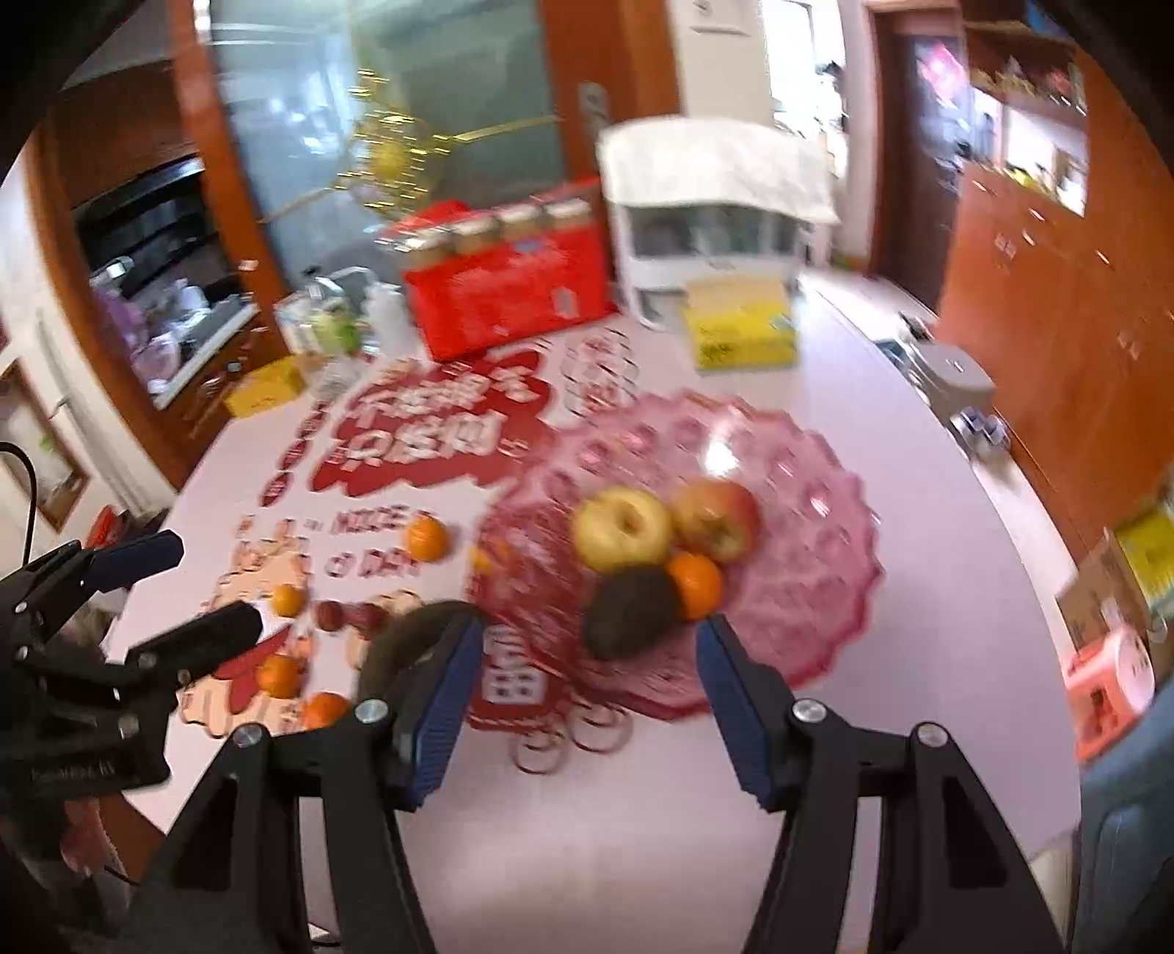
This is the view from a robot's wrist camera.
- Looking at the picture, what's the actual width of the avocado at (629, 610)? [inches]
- 2.5 in
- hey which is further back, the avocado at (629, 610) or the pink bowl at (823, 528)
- the pink bowl
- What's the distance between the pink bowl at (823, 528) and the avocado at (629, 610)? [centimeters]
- 16.2 cm
